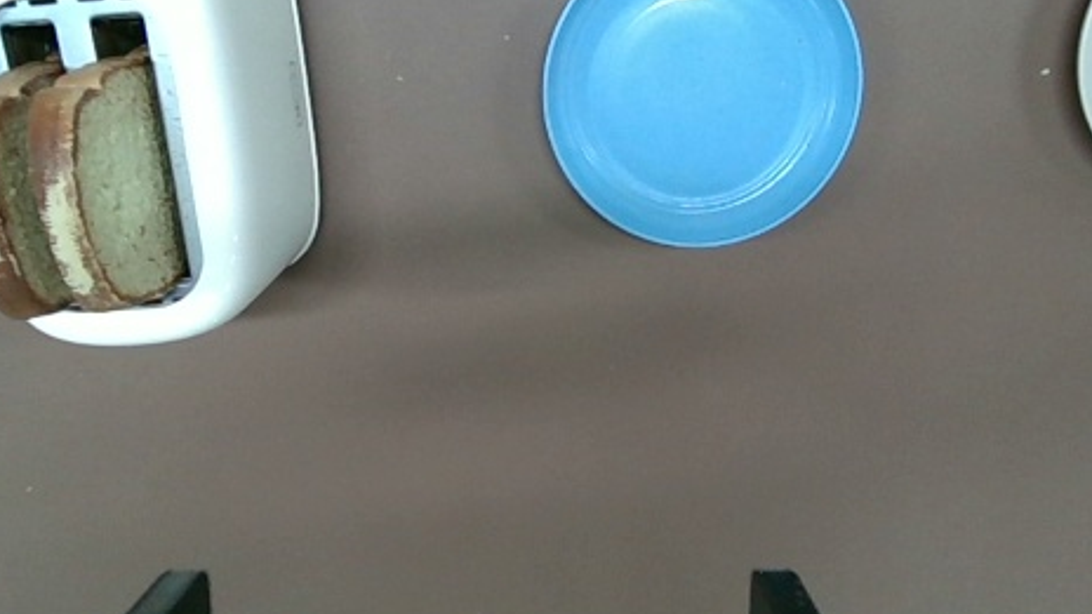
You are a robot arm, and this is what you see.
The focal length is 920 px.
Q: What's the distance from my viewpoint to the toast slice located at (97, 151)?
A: 39.2 centimetres
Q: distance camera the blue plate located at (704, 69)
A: 57.8 centimetres
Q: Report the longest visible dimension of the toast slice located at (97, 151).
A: 10.5 centimetres
